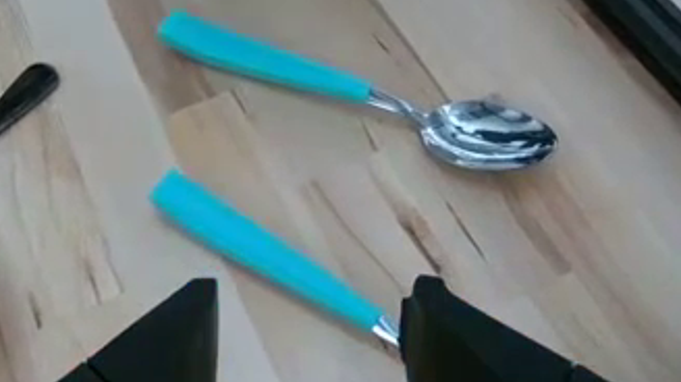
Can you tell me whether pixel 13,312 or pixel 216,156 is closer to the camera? pixel 13,312
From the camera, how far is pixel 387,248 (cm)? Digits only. 29.4
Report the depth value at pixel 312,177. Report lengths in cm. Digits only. 30.8
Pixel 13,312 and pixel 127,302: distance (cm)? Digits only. 4.8
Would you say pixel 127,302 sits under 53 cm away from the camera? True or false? true
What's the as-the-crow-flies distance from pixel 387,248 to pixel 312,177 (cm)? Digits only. 4.7
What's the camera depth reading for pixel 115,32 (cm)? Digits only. 34.2
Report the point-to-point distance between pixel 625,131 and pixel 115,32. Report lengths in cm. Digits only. 25.5
